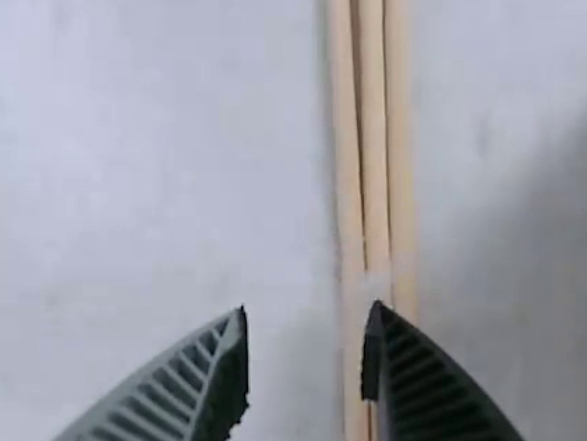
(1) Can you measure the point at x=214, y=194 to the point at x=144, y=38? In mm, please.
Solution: roughly 44 mm
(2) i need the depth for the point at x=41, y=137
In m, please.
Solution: roughly 0.162 m
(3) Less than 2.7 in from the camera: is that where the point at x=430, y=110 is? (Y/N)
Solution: N
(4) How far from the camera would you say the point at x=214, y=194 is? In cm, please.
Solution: roughly 15.8 cm
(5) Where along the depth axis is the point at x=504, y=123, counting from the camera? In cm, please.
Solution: roughly 15.3 cm
